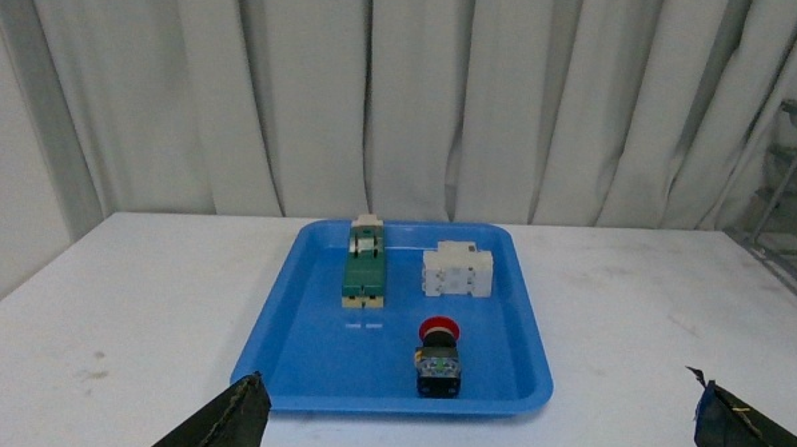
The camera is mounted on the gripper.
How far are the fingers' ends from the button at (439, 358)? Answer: 14.0 inches
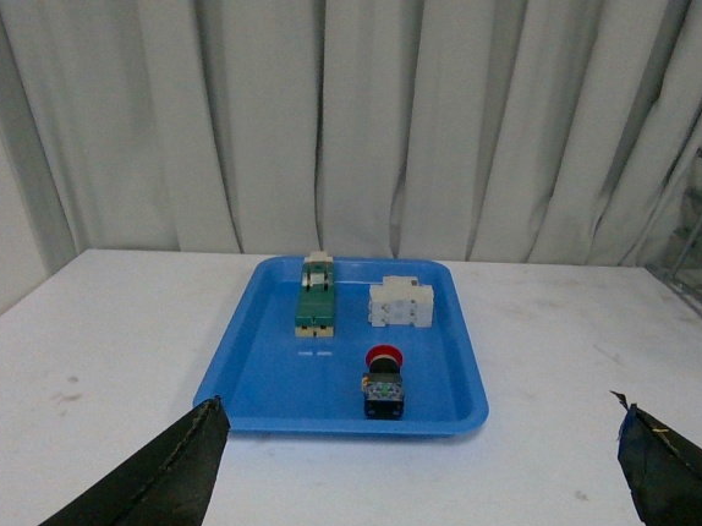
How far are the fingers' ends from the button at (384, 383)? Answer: 14.1 inches
